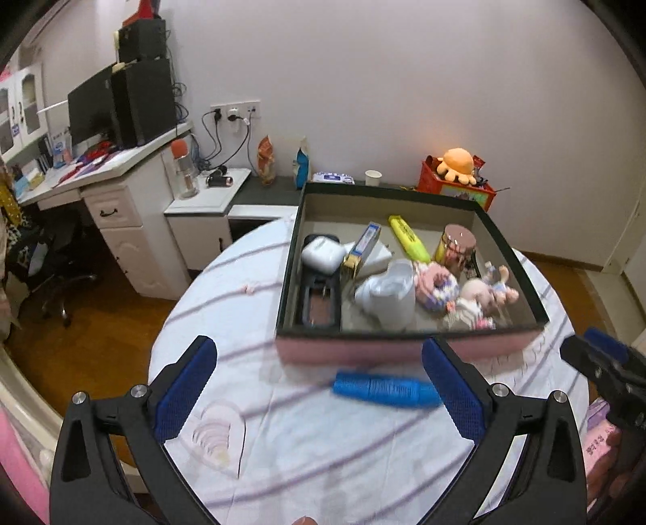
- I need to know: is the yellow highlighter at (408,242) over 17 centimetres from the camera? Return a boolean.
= true
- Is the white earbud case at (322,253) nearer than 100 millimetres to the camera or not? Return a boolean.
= false
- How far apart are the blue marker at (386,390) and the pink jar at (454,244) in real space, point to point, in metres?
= 0.180
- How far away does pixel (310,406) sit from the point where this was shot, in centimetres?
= 18.4
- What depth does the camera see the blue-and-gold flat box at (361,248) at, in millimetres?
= 256
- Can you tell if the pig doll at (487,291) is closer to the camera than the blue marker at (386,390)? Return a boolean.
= false
